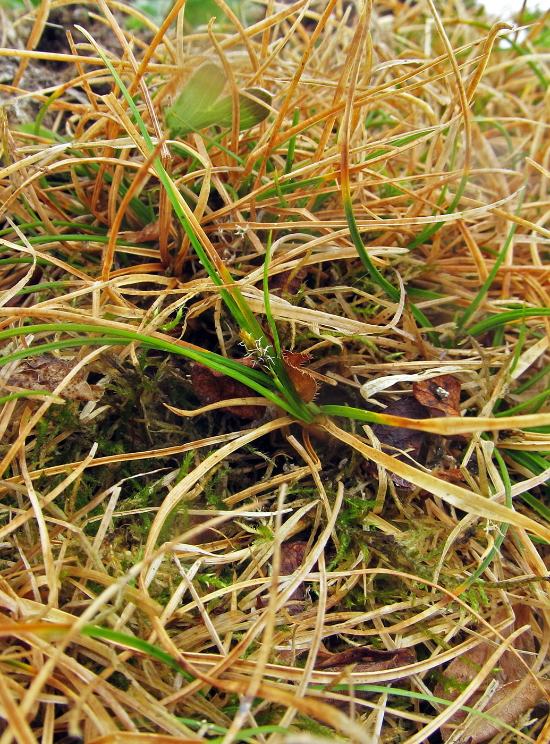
depth to the brown dried leaf fragment at [367, 660] - 127 mm
depth reading for the surface at [312, 522] - 142 mm
the surface at [180, 622] or the surface at [372, 308] farther away - The surface at [372, 308]
the surface at [31, 378] distance from viewpoint - 142 mm
the brown dried leaf fragment at [367, 660] ↔ the surface at [180, 622] distance - 42 mm
